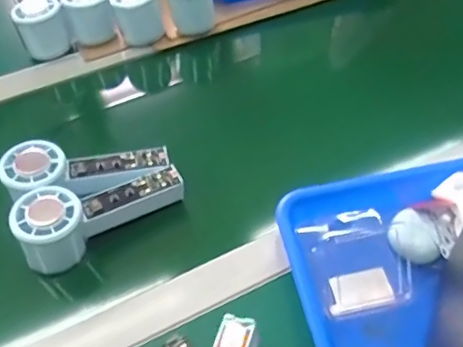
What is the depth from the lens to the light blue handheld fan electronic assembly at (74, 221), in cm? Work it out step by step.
Opposite edges: (19, 245), (174, 167)
Actual size parallel to the image plane ≈ 15.8 cm
Size in the image = √((174 - 19)² + (245 - 167)²) = 174 px
Focal length ≈ 540 px
Depth = focal length × actual size / size in the image = 540 × 15.8 / 174 = 49.0 cm
